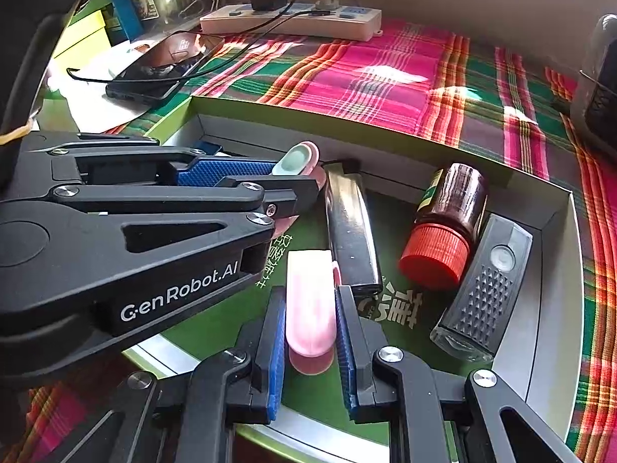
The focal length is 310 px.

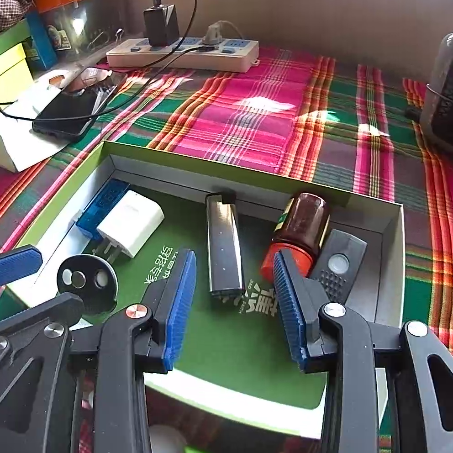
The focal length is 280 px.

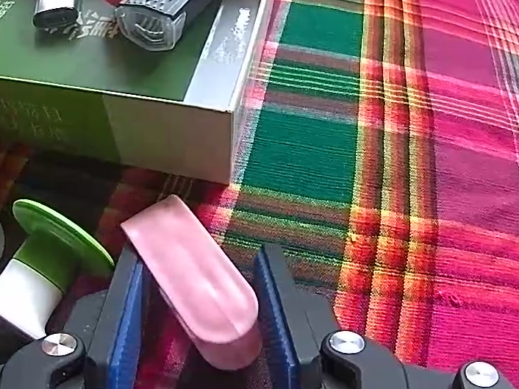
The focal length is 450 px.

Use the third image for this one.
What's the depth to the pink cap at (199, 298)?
It's 10 cm away.
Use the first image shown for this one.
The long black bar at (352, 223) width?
Close to 2 cm.
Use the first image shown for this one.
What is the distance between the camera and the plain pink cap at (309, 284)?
The depth is 11 cm.
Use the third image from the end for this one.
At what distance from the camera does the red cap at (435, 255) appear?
11 cm or so.
